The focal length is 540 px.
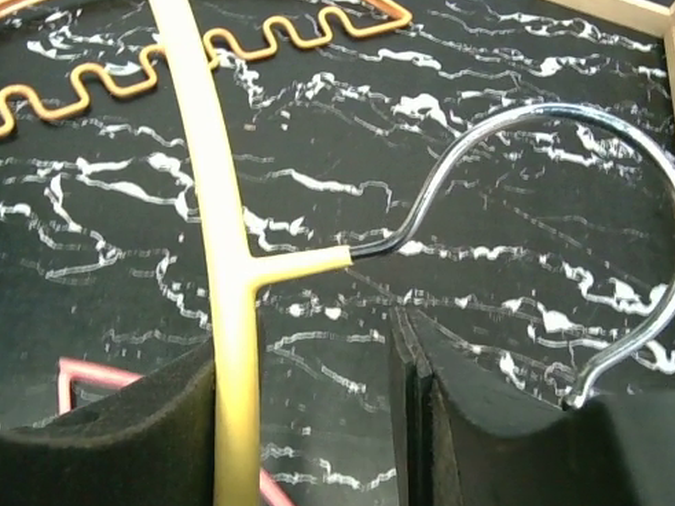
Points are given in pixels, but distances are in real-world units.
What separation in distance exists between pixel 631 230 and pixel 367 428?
0.25 meters

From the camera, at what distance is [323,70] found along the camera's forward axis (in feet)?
1.37

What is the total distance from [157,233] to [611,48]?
436mm

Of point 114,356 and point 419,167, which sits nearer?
point 114,356

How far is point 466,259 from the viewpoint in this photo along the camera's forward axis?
0.35 metres

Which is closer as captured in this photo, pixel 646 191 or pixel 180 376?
pixel 180 376

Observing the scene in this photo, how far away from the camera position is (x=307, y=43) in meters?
0.42

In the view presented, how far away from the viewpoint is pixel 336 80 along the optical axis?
41.3cm

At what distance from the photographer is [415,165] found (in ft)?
1.26

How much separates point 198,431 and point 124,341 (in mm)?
240

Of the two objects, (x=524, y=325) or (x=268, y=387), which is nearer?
(x=268, y=387)

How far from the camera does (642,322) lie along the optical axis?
1.146 feet

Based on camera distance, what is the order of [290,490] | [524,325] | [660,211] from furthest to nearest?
[660,211] > [524,325] > [290,490]

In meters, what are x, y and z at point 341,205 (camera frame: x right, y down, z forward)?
(0.003, -0.031, 0.358)

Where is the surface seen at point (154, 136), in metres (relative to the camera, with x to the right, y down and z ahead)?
(-0.120, -0.077, 0.361)

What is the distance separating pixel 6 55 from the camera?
0.37 metres

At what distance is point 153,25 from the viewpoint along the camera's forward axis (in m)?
0.41

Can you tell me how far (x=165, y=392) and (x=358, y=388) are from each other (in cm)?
22.4

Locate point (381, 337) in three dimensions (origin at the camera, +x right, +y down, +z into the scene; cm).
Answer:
(2.6, 5.0, 31.7)

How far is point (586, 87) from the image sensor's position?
1.506ft

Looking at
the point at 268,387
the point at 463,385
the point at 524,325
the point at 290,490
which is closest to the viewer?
the point at 463,385

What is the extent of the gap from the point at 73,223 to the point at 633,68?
480mm

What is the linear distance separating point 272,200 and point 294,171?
0.03 metres
